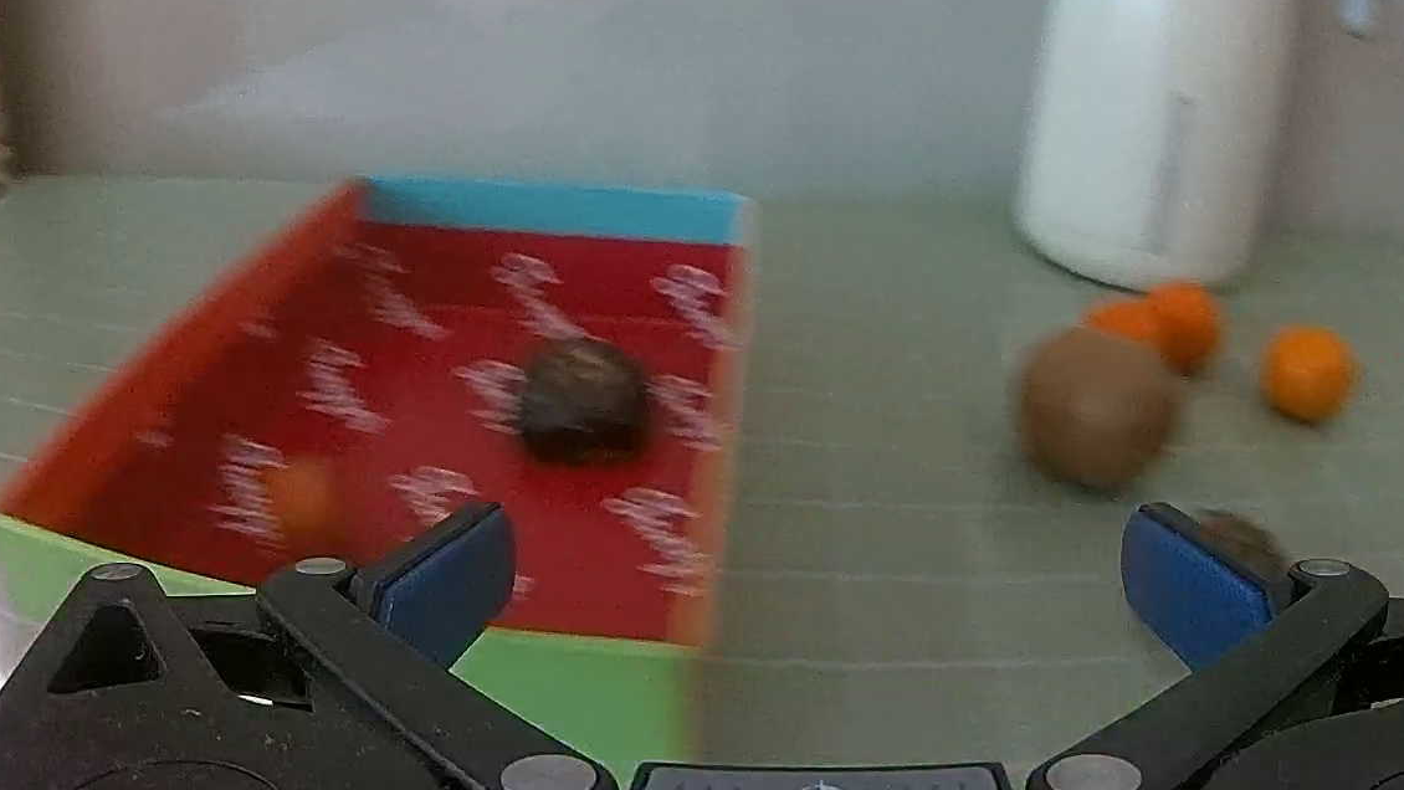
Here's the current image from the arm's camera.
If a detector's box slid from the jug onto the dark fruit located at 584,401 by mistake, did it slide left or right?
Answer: Left.
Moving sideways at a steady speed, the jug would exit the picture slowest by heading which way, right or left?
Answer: Left.
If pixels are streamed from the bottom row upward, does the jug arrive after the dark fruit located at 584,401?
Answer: Yes.
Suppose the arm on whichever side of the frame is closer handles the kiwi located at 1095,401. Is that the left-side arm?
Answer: No.
